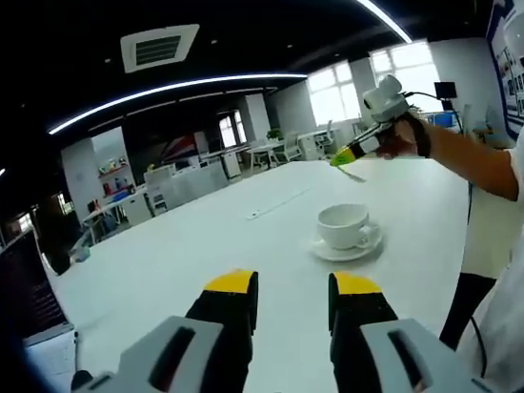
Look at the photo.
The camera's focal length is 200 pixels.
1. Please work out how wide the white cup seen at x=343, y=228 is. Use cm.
10 cm
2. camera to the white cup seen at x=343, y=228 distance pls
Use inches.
13 in
